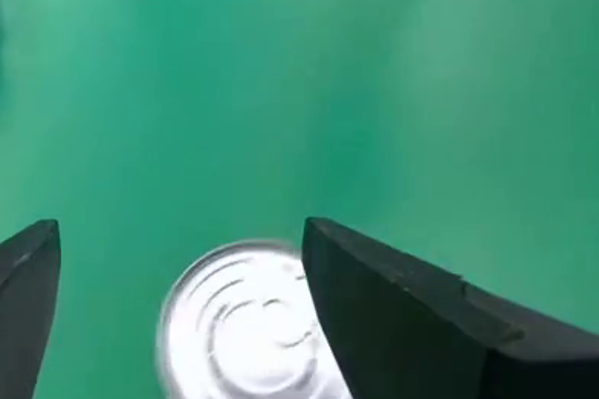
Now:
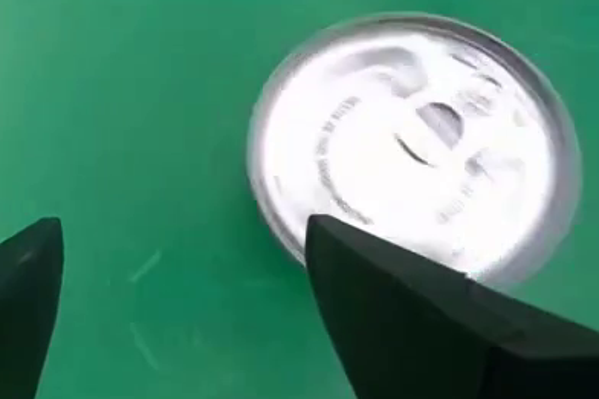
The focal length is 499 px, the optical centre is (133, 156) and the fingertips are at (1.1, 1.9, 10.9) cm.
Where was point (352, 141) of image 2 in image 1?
[231, 336]
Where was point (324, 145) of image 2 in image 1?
[212, 344]
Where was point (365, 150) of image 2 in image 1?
[241, 341]
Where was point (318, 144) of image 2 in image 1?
[207, 345]
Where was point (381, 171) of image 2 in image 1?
[254, 356]
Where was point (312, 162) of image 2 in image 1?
[204, 359]
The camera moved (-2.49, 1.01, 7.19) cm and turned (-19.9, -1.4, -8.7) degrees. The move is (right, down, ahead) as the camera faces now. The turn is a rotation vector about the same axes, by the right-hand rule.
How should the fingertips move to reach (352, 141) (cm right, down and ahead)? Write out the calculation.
In image 1: (231, 336)
Lens distortion: small
With the camera's turn undone = (231, 336) rotated by (19.9, 1.4, 8.7) degrees = (223, 169)
Parallax in x = 223 - 352 = -129 px
Pixels from centre = 223 - 133 = 90 px
Depth = (focal length × move right - pixels from centre × move ahead) / parallax = (499 × (-2.49) - 90 × 7.19) / (-129) = (-1242.51 - 647.1) / (-129) = -1889.61 / (-129) = 14.6 cm
Right of the camera = (x - centre x) × depth / focal length = (352 - 133) × 14.6 / 499 = 6.4 cm
Down from the camera = (y - centre y) × depth / focal length = (141 - 156) × 14.6 / 499 = -0.4 cm
From the fingertips = (right, down, depth) - fingertips = (6.4, -0.4, 14.6) - (1.1, 1.9, 10.9) = (5.3, -2.3, 3.7) cm
Would closing now pinch that exact spot? no
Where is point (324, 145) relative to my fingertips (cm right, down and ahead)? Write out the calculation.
In image 1: (212, 344)
Lens distortion: small
With the camera's turn undone = (212, 344) rotated by (19.9, 1.4, 8.7) degrees = (204, 173)
Parallax in x = 204 - 324 = -120 px
Pixels from centre = 204 - 133 = 71 px
Depth = (focal length × move right - pixels from centre × move ahead) / parallax = (499 × (-2.49) - 71 × 7.19) / (-120) = (-1242.51 - 510.49) / (-120) = -1753 / (-120) = 14.6 cm
Right of the camera = (x - centre x) × depth / focal length = (324 - 133) × 14.6 / 499 = 5.6 cm
Down from the camera = (y - centre y) × depth / focal length = (145 - 156) × 14.6 / 499 = -0.3 cm
From the fingertips = (right, down, depth) - fingertips = (5.6, -0.3, 14.6) - (1.1, 1.9, 10.9) = (4.5, -2.2, 3.7) cm
Would closing now pinch that exact spot? no
